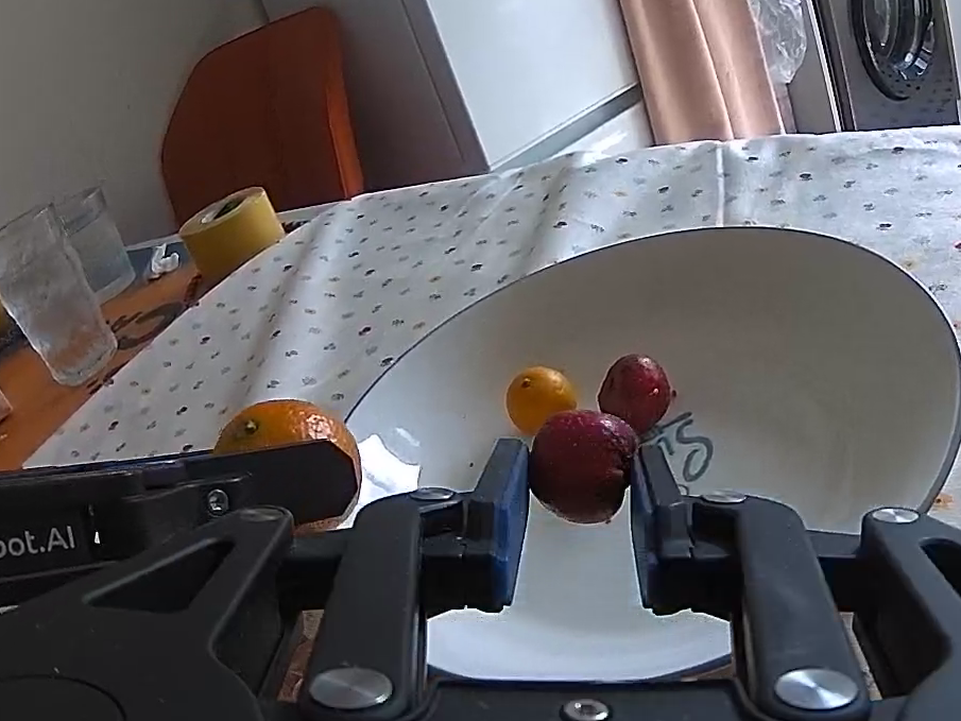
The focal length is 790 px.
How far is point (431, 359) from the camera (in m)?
0.306
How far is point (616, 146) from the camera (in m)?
1.250
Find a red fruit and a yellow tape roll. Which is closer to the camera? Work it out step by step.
Red fruit: at (582, 452), depth: about 12.8 cm
Yellow tape roll: at (228, 233), depth: about 56.9 cm
Compare the depths: 12.8 < 56.9
Answer: red fruit
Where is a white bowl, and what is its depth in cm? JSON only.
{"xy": [812, 362], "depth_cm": 26.3}
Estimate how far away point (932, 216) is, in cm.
35.1
